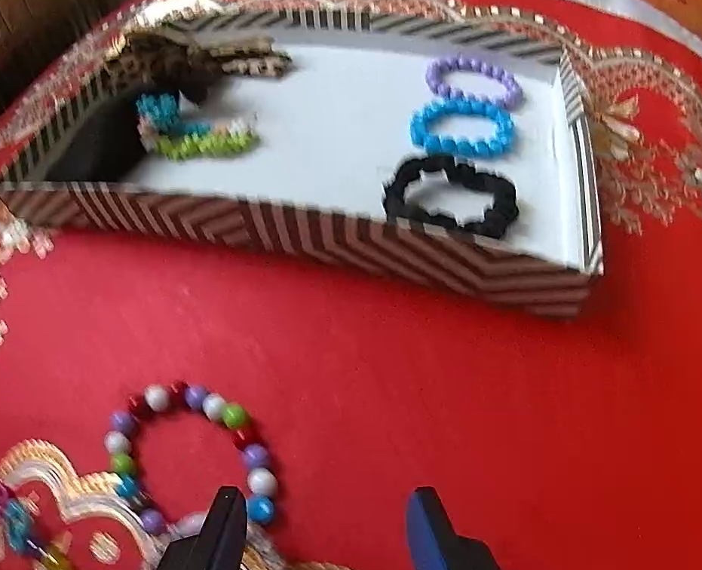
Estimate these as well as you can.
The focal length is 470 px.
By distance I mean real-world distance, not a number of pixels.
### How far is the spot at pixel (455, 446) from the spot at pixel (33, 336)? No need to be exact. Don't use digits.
two hundred seven millimetres

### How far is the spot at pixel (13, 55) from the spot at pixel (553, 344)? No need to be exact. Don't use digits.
six hundred eighty-eight millimetres

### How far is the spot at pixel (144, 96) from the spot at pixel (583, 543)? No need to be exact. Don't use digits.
three hundred twenty-seven millimetres

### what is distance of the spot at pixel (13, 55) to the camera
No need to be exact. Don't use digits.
four hundred fifty-two millimetres

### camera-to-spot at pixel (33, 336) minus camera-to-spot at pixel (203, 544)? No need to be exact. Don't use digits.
one hundred eighteen millimetres

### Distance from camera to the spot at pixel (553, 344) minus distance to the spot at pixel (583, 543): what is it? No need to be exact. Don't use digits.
forty-nine millimetres

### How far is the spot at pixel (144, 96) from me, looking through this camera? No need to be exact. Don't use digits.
two hundred fifty-nine millimetres

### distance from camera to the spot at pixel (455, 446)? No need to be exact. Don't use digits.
one hundred sixty millimetres

